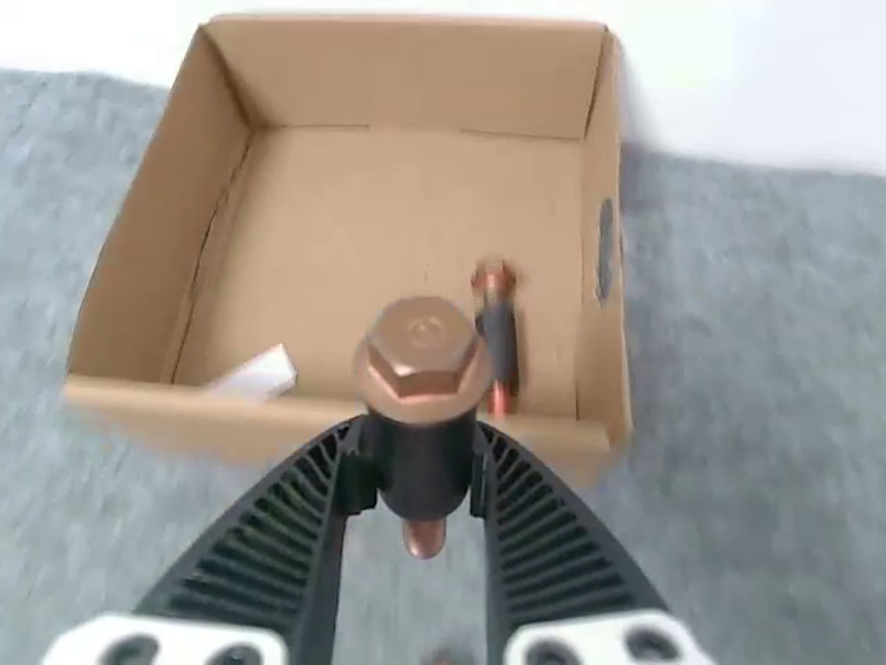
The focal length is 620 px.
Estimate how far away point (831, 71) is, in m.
0.284
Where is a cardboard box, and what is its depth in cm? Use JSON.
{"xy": [337, 165], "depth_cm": 34.3}
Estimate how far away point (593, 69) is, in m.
0.308
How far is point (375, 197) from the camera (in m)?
0.334
